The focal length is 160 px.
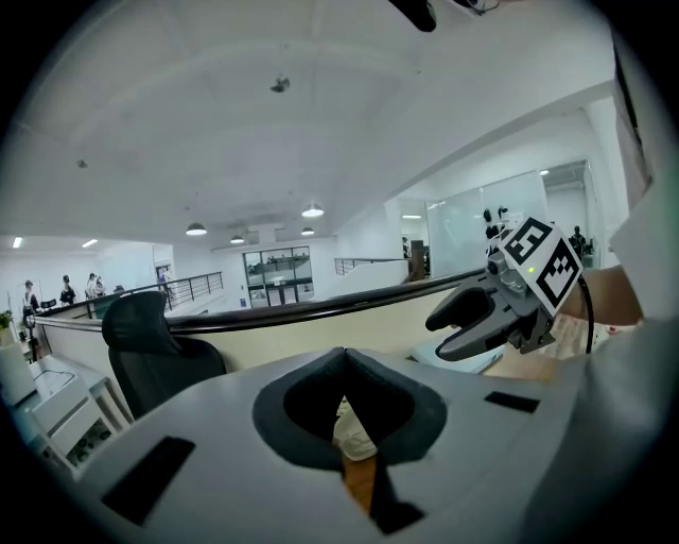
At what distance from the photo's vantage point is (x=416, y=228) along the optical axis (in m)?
3.97

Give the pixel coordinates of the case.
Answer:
[352,437]

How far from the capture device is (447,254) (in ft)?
12.53

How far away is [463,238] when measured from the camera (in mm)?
3315

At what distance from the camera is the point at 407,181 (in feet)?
7.24

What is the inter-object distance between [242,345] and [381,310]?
0.49 meters

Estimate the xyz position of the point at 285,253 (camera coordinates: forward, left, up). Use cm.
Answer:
(657.4, 243.5, 72.9)

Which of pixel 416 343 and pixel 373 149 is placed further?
pixel 373 149

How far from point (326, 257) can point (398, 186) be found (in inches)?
185.51

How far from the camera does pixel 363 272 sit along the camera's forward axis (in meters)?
2.37

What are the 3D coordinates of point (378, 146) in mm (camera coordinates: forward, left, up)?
(2646, -688, 2445)

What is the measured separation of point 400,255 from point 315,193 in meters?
3.68

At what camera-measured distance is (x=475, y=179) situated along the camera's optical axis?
2569 millimetres

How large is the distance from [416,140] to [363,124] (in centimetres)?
133.8

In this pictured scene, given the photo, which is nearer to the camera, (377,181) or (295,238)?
(377,181)

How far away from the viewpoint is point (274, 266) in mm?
6563

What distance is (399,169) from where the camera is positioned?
232.0cm
